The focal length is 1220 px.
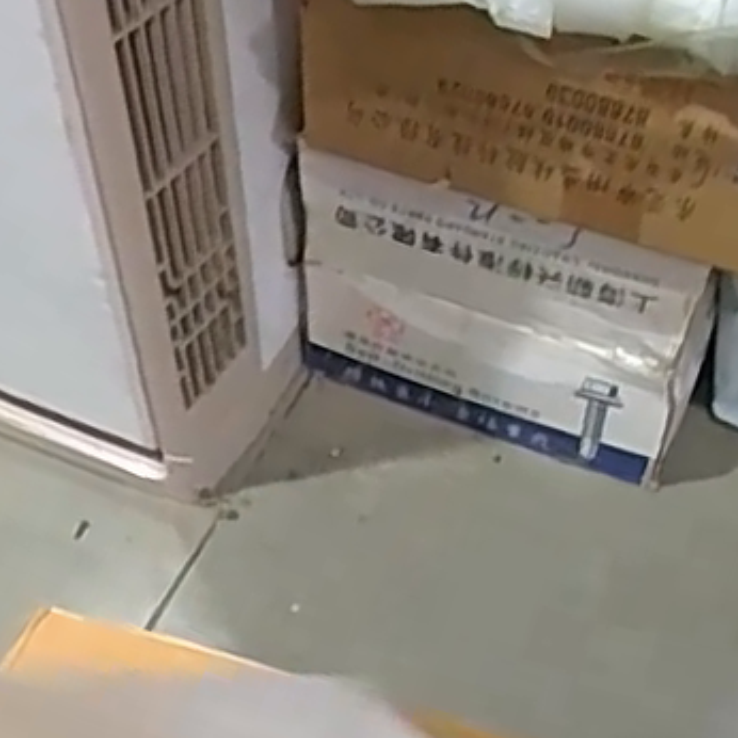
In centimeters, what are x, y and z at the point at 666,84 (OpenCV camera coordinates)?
(19.1, -18.3, 76.7)

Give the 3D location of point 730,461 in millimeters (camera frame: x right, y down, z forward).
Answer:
(341, 88, 1136)

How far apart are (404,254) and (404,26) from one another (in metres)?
0.26

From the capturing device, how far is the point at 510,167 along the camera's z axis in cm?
88.2

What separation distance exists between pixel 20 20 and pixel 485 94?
0.31 meters

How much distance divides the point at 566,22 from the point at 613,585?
0.53 meters

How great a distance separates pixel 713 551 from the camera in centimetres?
108.4

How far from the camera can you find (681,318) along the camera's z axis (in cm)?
97.1

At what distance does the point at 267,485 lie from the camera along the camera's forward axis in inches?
43.27

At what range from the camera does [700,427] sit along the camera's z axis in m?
1.16

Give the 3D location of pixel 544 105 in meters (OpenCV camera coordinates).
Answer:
(0.120, -0.180, 0.822)

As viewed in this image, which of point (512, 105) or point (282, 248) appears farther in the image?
point (282, 248)

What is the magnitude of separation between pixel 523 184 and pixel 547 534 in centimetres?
35.8

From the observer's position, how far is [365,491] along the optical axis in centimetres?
110.8

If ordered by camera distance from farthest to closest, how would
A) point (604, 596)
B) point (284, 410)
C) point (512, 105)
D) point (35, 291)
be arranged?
point (284, 410), point (604, 596), point (35, 291), point (512, 105)

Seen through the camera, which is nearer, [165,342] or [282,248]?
[165,342]

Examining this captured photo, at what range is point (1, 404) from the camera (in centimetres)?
113.8

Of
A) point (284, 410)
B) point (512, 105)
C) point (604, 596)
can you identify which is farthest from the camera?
point (284, 410)

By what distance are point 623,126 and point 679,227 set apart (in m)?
0.10

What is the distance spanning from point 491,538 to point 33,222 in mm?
481

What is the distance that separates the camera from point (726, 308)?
1.09 meters

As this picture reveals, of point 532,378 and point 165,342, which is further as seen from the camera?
point 532,378

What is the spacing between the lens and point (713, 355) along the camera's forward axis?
3.657 ft
